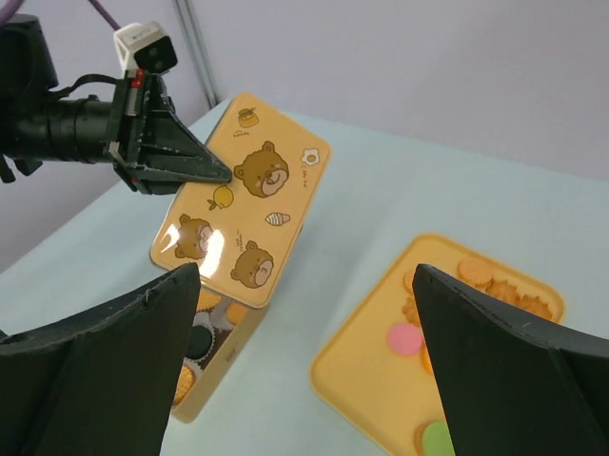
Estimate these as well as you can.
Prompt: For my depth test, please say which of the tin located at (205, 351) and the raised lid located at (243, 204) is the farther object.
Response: The tin

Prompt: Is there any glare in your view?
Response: Yes, a bright reflection shows on the lower part of the shiny lid held by the other arm.

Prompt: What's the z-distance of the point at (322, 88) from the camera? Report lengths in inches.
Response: Around 31.7 inches

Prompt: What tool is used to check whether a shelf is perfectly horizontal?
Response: A spirit level

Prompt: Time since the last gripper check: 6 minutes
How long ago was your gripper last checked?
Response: Your gripper was last checked 6 minutes ago.

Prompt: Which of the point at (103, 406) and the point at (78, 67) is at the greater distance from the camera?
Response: The point at (78, 67)

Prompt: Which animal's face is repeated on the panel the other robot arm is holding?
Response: A brown bear

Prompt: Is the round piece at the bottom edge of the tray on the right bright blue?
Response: No, that round piece is green.

